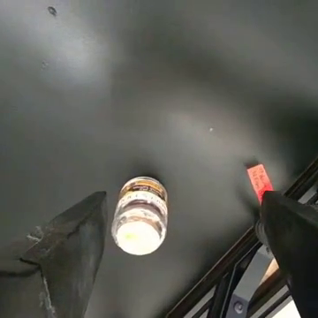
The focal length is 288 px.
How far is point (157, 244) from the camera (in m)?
0.199
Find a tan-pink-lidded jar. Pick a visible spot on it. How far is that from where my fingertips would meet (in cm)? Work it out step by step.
Where the fingertips would meet: pixel (192, 204), depth: about 10.9 cm
Tan-pink-lidded jar: pixel (139, 214), depth: about 19.8 cm
Ahead = object depth - fingertip depth = 19.8 - 10.9 = 8.9 cm
Right of the fingertips: about -2.8 cm
Down from the fingertips: about 2.2 cm
Straight-line distance = sqrt(ahead^2 + right^2 + down^2) = sqrt(8.9^2 + (-2.8)^2 + 2.2^2) = 9.6 cm
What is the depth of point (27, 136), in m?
0.229
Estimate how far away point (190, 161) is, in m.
0.236
